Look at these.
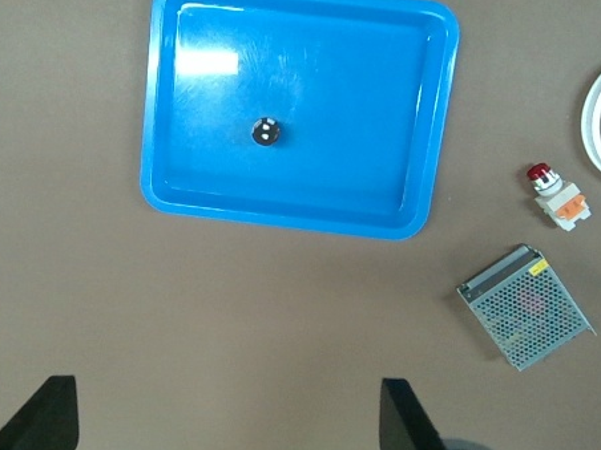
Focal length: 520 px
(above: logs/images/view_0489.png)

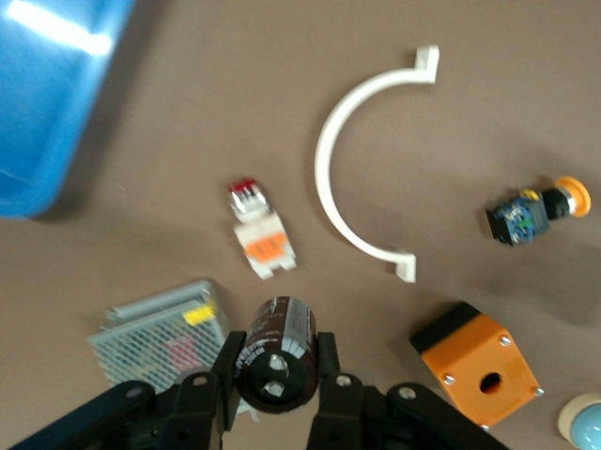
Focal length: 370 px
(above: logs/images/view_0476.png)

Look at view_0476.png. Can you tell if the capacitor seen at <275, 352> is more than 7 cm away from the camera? Yes
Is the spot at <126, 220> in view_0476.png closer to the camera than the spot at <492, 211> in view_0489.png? Yes
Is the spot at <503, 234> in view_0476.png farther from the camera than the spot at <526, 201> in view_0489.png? No
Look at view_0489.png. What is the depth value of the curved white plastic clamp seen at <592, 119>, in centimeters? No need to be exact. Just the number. 59
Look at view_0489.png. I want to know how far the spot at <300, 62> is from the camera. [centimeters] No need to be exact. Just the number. 58
